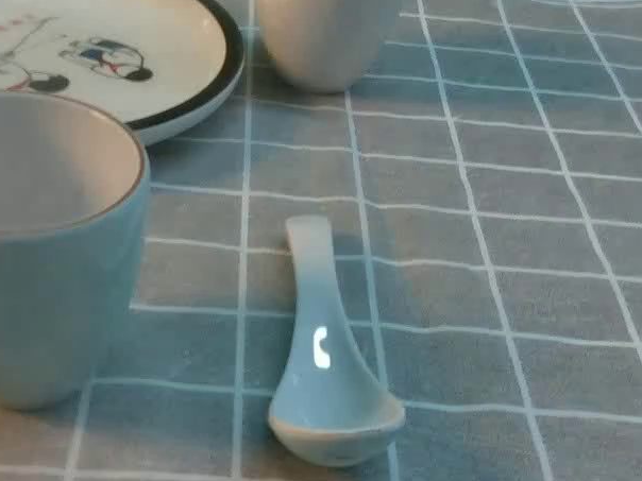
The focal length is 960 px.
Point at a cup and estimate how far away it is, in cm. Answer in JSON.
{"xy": [4, 239], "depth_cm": 23.7}
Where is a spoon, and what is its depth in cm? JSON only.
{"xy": [324, 366], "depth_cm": 31.6}
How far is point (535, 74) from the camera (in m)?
0.51
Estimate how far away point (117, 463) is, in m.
0.29
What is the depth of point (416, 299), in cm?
36.1
